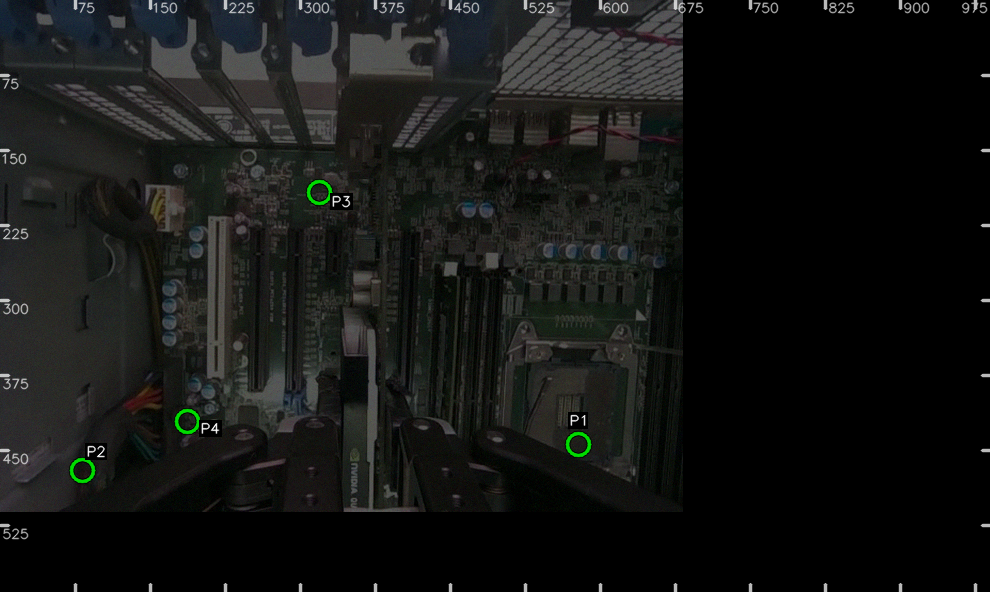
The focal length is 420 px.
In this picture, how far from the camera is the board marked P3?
Roughly 9.1 inches.
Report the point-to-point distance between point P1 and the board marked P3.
Roughly 8.1 inches.
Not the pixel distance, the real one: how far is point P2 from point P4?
Roughly 2.7 inches.
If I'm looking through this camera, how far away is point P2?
Roughly 6.7 inches.
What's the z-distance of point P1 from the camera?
Roughly 9.4 inches.
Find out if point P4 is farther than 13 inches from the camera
No.
